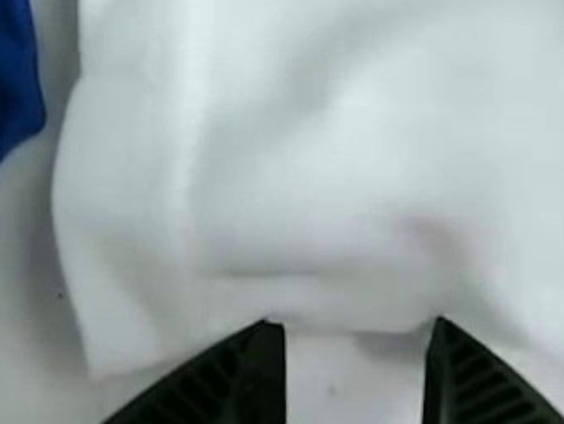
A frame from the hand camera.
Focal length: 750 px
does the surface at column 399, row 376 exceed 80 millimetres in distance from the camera yes
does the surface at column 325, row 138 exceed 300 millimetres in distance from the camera no
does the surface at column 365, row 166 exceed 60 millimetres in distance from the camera yes
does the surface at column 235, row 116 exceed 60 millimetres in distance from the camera yes
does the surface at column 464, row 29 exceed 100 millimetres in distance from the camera yes
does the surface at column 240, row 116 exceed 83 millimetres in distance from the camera yes
